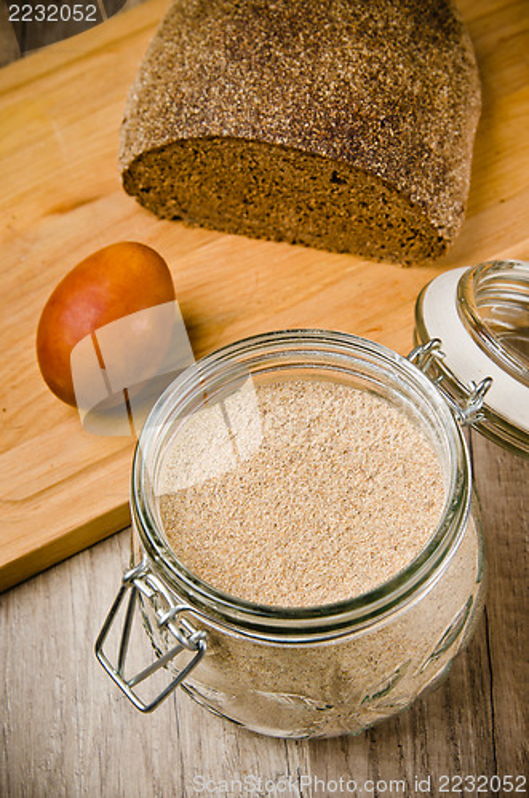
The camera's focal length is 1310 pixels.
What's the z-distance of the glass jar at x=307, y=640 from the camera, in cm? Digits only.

35.9

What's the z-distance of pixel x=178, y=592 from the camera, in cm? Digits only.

37.1

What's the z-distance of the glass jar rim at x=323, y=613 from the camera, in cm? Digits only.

35.3

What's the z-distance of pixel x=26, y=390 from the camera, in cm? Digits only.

55.6

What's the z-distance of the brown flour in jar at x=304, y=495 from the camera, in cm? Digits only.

39.1

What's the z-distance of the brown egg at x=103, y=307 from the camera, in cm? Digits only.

51.5

